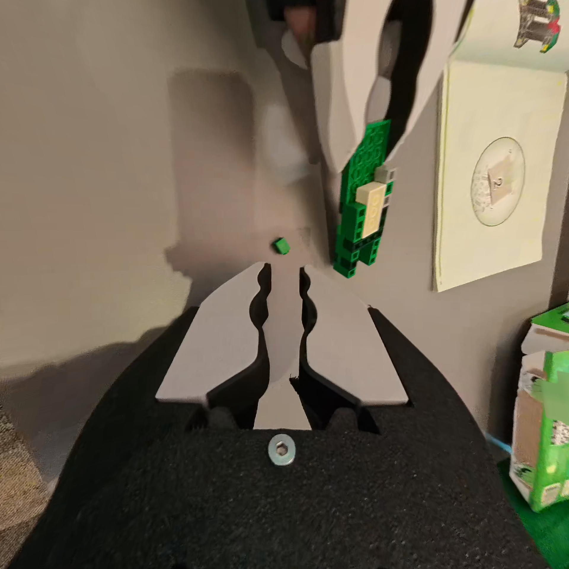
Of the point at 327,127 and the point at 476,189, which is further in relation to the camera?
the point at 476,189

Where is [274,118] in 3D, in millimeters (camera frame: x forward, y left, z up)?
(159, 6, 111)

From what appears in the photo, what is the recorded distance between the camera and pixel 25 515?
2.518ft

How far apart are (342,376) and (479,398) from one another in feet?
1.21

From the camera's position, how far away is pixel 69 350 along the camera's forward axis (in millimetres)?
144

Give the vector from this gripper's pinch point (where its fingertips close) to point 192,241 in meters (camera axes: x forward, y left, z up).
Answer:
(0.013, 0.060, 0.018)

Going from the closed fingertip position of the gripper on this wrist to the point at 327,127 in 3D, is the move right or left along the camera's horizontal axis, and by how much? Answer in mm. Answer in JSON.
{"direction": "right", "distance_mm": 21}

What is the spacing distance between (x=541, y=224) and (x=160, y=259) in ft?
1.35

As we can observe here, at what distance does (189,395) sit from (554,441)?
0.42m

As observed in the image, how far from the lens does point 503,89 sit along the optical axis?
0.726 feet

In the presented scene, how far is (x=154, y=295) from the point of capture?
15.5cm

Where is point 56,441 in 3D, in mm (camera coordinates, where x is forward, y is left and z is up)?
(151, 144, -99)

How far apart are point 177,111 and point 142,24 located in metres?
0.04

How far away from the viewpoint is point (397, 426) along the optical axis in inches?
2.25

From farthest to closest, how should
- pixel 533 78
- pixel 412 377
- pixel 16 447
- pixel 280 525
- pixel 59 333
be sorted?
pixel 16 447 > pixel 533 78 > pixel 59 333 > pixel 412 377 > pixel 280 525

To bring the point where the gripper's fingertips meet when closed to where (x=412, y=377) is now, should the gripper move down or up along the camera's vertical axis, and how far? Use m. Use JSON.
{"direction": "down", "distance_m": 0.036}

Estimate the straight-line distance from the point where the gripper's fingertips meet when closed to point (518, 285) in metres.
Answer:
0.33

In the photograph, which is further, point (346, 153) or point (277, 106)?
point (277, 106)

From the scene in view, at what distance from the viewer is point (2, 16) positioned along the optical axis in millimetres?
109

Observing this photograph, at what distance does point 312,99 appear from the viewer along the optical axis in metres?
0.17

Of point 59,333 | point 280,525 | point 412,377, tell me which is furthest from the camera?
point 59,333

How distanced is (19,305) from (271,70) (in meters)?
0.20

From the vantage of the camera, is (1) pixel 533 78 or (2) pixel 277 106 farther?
(1) pixel 533 78

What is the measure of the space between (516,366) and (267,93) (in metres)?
0.45

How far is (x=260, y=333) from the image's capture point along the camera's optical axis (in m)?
0.08

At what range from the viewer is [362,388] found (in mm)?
65

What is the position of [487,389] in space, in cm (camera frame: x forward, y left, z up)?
(32.0, -27.2, -14.1)
